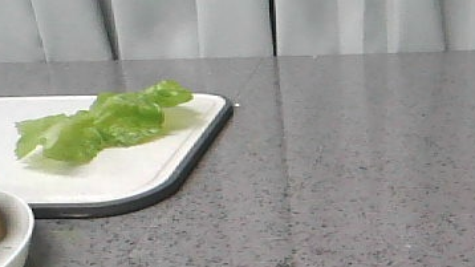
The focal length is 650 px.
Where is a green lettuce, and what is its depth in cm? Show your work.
Location: (128, 118)
Endpoints: (16, 154), (191, 94)
Apparent size = √((191 − 16)² + (154 − 94)²) = 185 px
Real size ≈ 13.6 cm
Depth = focal length × real size ÷ apparent size = 650 × 13.6 ÷ 185 = 47.8 cm
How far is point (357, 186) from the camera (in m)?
0.418
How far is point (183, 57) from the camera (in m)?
0.792
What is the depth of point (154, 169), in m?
0.440
